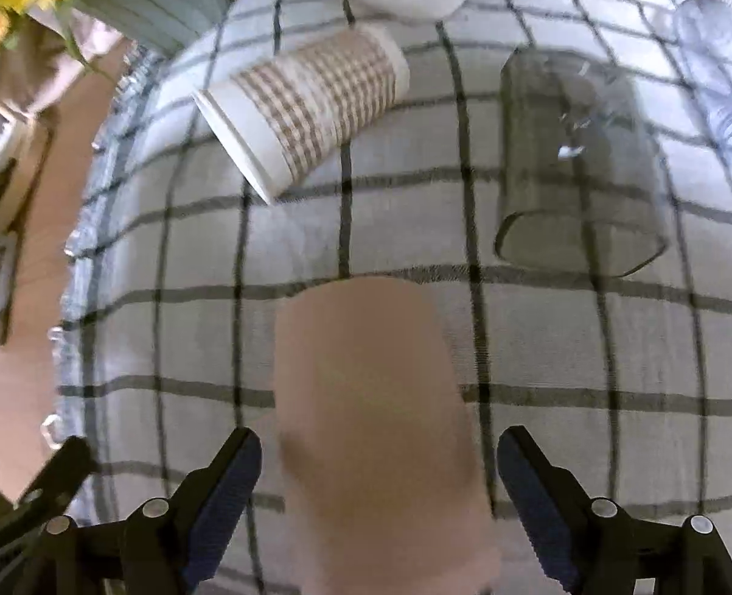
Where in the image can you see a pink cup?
[379, 436]

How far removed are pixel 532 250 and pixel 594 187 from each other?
5.5 centimetres

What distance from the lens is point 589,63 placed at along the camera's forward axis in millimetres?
117

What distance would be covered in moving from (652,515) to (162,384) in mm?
271

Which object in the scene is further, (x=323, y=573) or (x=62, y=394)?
(x=62, y=394)

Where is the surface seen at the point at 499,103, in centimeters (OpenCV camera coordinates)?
(7.2, -11.0, 18.0)

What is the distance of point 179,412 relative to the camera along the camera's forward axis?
0.605 ft

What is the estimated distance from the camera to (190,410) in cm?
18.3

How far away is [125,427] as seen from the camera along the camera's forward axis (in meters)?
0.193

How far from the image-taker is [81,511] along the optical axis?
0.193m

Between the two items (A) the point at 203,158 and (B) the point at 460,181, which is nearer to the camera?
(B) the point at 460,181

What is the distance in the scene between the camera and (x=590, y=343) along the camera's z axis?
143mm

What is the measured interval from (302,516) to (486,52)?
0.843ft

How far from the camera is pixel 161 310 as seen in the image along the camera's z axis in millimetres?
201

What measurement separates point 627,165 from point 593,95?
0.111 ft

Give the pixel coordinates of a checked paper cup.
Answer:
(306, 108)

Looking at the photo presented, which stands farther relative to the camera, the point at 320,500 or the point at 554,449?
the point at 554,449

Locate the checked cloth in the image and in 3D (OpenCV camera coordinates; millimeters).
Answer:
[616, 432], at (111, 57, 131)

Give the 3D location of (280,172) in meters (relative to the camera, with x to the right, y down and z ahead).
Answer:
(-0.037, -0.056, 0.156)

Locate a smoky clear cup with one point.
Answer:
[580, 156]

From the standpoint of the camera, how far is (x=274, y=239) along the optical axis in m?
0.191
